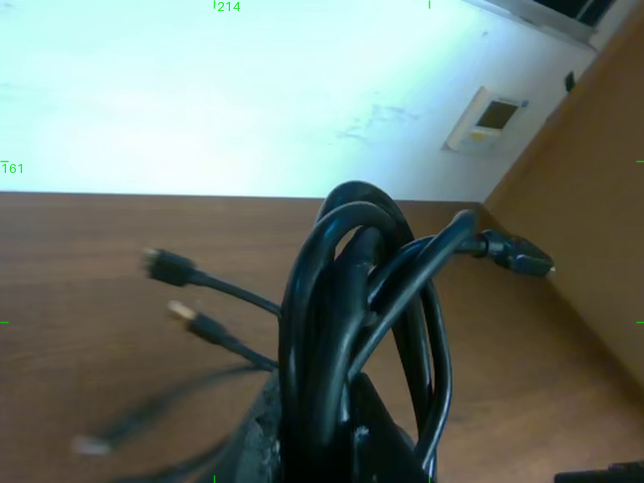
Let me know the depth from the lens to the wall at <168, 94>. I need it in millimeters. 529
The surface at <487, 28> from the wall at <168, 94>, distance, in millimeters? 473
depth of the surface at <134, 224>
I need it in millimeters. 578
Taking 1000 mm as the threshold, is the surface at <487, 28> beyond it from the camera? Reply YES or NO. NO.
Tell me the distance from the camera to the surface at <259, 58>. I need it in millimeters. 541
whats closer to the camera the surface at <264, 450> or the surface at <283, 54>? surface at <264, 450>
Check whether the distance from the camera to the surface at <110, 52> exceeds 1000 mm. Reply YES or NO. NO.
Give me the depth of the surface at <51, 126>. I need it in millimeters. 503
